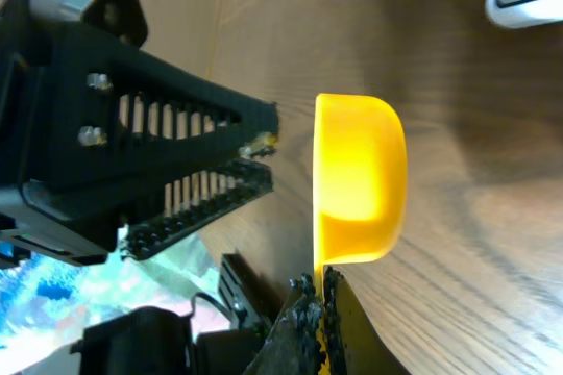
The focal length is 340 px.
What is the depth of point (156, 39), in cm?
72.1
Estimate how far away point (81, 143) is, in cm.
9.7
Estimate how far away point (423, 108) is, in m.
0.210
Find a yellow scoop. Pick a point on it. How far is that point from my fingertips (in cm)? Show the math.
Where the fingertips would meet: at (309, 310), depth ≈ 9.5 cm
Yellow scoop: at (359, 133), depth ≈ 10.1 cm
Forward = object depth − fingertip depth = 10.1 − 9.5 = 0.6 cm
Right of the fingertips ≈ 1.5 cm
Down from the fingertips ≈ -5.0 cm
Distance = √(forward² + right² + down²) = √(0.6² + 1.5² + (-5.0)²) = 5.3 cm
